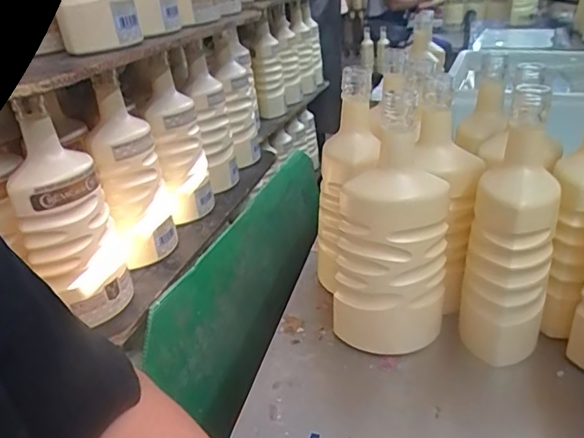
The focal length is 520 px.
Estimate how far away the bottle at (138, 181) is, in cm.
63.9
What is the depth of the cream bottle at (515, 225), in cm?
48.0
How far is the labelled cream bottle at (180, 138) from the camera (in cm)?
71.7
